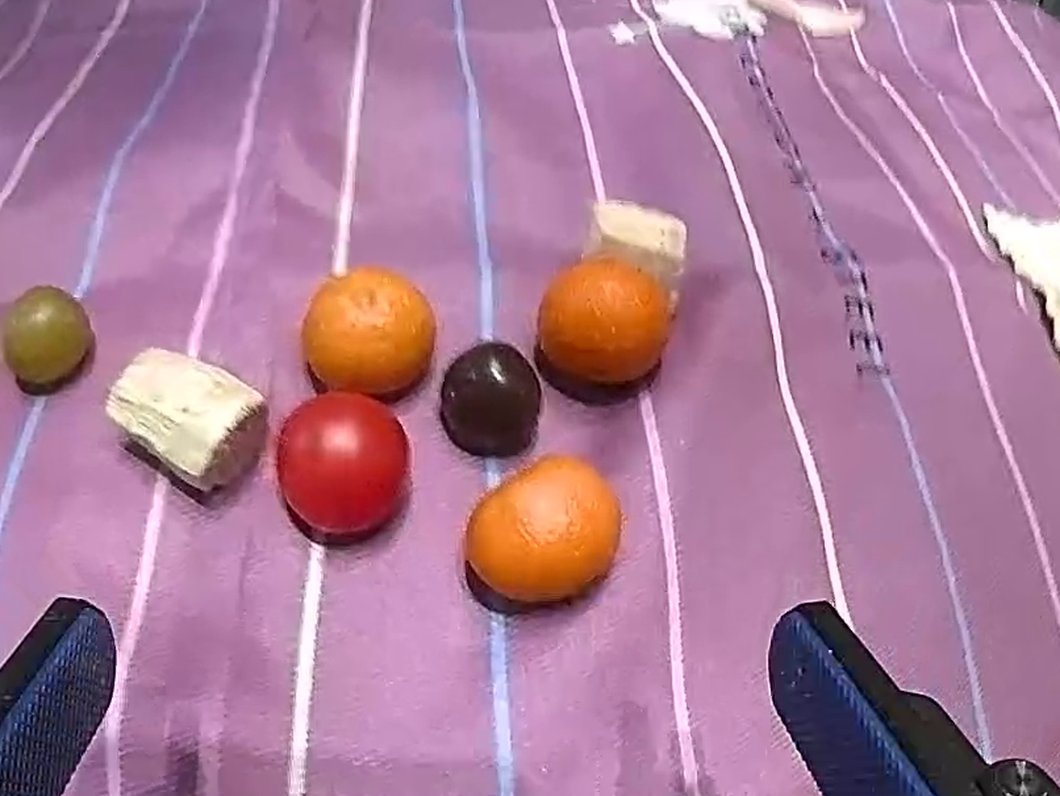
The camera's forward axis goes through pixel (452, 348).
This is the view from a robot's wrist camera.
(1) What is the 3D position of the matte green grape relative to the camera, given as x, y, z in inches with axes x right, y down, z forward?
Solution: (-4.2, -0.4, 7.9)
(2) What translation vector, in inches, points from the camera to the small dark plum? Axes: x right, y down, z forward.
Solution: (0.4, 0.2, 7.7)
